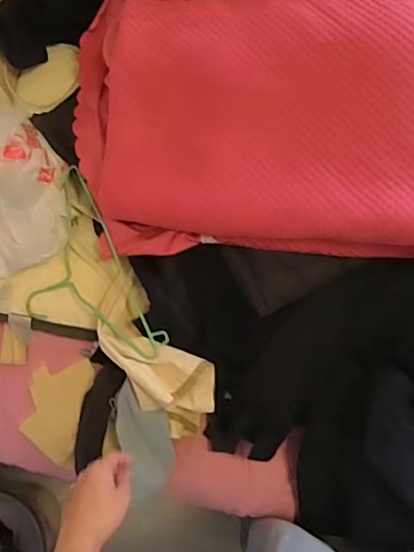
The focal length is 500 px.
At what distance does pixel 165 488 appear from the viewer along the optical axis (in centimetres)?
95.8

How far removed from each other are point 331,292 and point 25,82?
2.461 feet

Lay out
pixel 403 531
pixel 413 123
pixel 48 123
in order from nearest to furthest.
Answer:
pixel 413 123 < pixel 403 531 < pixel 48 123

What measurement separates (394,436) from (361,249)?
1.115 feet

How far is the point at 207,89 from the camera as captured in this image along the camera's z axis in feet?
2.569

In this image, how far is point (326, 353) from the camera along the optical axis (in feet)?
2.942

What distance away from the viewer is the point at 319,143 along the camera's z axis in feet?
2.548

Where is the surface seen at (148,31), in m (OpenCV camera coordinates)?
(-0.096, -0.405, 0.804)

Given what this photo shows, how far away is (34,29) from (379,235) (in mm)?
770

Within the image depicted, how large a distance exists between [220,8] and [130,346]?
0.590 m

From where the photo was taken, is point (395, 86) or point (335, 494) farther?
point (335, 494)

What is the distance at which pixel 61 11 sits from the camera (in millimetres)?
1010

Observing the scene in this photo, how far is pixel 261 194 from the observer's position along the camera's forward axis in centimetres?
79.4

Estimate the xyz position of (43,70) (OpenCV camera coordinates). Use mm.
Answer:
(-344, -435, 1029)

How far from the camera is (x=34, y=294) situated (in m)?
0.957

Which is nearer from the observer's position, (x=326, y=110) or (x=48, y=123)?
(x=326, y=110)

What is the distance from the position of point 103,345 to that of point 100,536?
37.4 centimetres

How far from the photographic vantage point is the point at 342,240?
78.0cm

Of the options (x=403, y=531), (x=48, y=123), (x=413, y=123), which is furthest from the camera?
(x=48, y=123)

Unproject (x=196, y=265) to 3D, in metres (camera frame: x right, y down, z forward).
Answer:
(-0.018, -0.019, 0.881)

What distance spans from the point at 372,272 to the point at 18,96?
788 mm

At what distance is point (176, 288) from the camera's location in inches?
34.51
